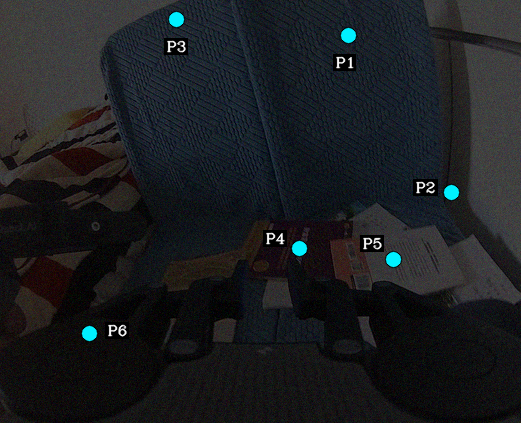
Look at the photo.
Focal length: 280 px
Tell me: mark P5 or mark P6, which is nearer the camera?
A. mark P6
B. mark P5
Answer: A
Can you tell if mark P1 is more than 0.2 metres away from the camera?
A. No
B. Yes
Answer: B
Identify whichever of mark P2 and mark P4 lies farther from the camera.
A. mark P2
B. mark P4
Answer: A
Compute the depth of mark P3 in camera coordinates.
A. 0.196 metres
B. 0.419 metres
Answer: B
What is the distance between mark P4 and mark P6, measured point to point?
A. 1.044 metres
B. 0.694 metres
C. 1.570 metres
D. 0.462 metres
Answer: D
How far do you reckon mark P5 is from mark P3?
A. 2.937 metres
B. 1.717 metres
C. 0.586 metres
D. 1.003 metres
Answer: C
